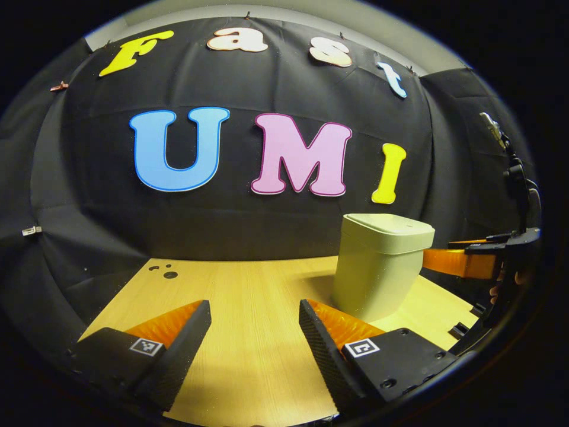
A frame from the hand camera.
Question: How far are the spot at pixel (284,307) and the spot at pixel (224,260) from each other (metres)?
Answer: 0.355 m

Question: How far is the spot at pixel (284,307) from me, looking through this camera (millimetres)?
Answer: 474 mm

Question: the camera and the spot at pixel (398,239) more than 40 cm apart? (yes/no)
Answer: no

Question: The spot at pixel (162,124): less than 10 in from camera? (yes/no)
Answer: no

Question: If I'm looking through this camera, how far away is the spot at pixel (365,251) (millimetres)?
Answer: 373 mm

